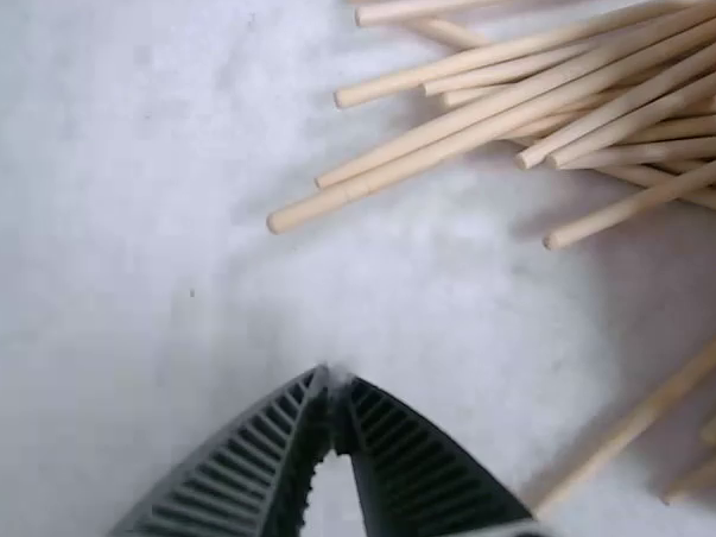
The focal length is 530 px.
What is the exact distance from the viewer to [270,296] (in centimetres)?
16.0

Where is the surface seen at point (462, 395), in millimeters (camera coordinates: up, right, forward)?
(-37, 31, 157)

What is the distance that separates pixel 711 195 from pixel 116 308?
0.180 metres

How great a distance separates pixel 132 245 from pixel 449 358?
0.100 m

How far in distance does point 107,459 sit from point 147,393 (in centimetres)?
2.1

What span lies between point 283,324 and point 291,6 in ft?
0.336

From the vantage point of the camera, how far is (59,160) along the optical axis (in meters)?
0.163

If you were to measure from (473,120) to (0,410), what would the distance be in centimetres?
15.8

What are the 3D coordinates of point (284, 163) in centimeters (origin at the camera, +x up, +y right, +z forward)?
(3.2, -2.3, 16.5)

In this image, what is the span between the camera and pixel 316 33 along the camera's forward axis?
173 mm

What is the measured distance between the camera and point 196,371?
6.13 inches

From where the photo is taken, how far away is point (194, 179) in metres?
0.163

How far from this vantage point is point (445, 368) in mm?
158

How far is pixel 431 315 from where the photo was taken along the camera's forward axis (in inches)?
6.32

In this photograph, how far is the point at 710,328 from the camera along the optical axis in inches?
6.43

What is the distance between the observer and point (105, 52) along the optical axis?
16.9 centimetres

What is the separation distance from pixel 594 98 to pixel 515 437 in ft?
0.341

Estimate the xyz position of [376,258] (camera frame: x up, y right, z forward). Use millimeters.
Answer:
(3, 6, 163)
